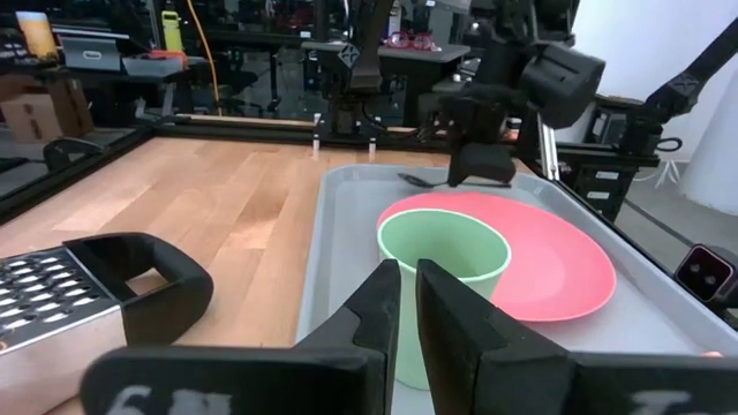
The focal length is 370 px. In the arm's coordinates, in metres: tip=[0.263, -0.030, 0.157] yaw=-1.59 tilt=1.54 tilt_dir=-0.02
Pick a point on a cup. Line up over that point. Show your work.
Cup: pixel (439, 235)
Going straight down, the gripper lands: below the picture
Error right in the picture ≈ 0.042 m
Error up in the picture ≈ 0.146 m
Picture right, in the arm's axes = (cos(yaw), sin(yaw)) = (cos(-1.59), sin(-1.59)) = (-0.019, -1.000)
Picture up, in the arm's axes = (-sin(yaw), cos(yaw)) = (1.000, -0.019)
Move = error right * picture right + error up * picture up = 0.042 * (-0.019, -1.000) + 0.146 * (1.000, -0.019) = (0.145, -0.045) m
New position = tip + move = (0.263, -0.030) + (0.145, -0.045) = (0.408, -0.075) m
Length of the move = sqrt(0.145^2 + (-0.045)^2) = 0.152 m
Lined up to begin with (within 0.02 m)? 0.152 >= 0.02, so no
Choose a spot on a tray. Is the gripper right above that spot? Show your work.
Tray: pixel (652, 321)
Going straight down, the gripper lands: below the picture
Error right in the picture ≈ 0.269 m
Error up in the picture ≈ 0.192 m
Picture right, in the arm's axes = (cos(yaw), sin(yaw)) = (cos(-1.59), sin(-1.59)) = (-0.019, -1.000)
Picture up, in the arm's axes = (-sin(yaw), cos(yaw)) = (1.000, -0.019)
Move = error right * picture right + error up * picture up = 0.269 * (-0.019, -1.000) + 0.192 * (1.000, -0.019) = (0.187, -0.273) m
New position = tip + move = (0.263, -0.030) + (0.187, -0.273) = (0.450, -0.303) m
Length of the move = sqrt(0.187^2 + (-0.273)^2) = 0.331 m
Lined up (within 0.02 m)? 0.331 >= 0.02, so no
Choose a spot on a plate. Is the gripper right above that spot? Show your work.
Plate: pixel (557, 283)
Going straight down, the gripper lands: below the picture
Error right in the picture ≈ 0.196 m
Error up in the picture ≈ 0.239 m
Picture right, in the arm's axes = (cos(yaw), sin(yaw)) = (cos(-1.59), sin(-1.59)) = (-0.019, -1.000)
Picture up, in the arm's axes = (-sin(yaw), cos(yaw)) = (1.000, -0.019)
Move = error right * picture right + error up * picture up = 0.196 * (-0.019, -1.000) + 0.239 * (1.000, -0.019) = (0.235, -0.201) m
New position = tip + move = (0.263, -0.030) + (0.235, -0.201) = (0.498, -0.231) m
Length of the move = sqrt(0.235^2 + (-0.201)^2) = 0.309 m
Lined up (within 0.02 m)? 0.309 >= 0.02, so no
